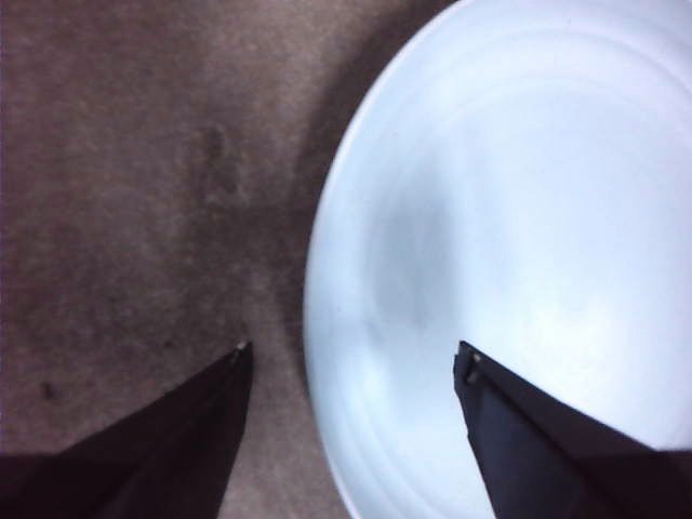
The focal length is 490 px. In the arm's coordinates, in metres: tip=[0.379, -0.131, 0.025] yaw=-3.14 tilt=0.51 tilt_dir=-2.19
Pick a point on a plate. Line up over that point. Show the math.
Plate: at (505, 210)
Going straight down, the gripper lands at: (346, 355)
Offset right in the image: about 0.057 m
Offset up in the image: about 0.045 m
Image right, in the arm's axes = (cos(yaw), sin(yaw)) = (cos(-3.14), sin(-3.14)) = (-1.000, -0.002)
Image up, in the arm's axes = (-sin(yaw), cos(yaw)) = (0.002, -1.000)
Move = offset right * image right + offset up * image up = 0.057 * (-1.000, -0.002) + 0.045 * (0.002, -1.000) = (-0.057, -0.045) m
Target = tip + move = (0.379, -0.131) + (-0.057, -0.045) = (0.322, -0.176) m
Length of the move = sqrt((-0.057)^2 + (-0.045)^2) = 0.073 m
Lined up before moving (within 0.02 m)? 0.073 >= 0.02, so no
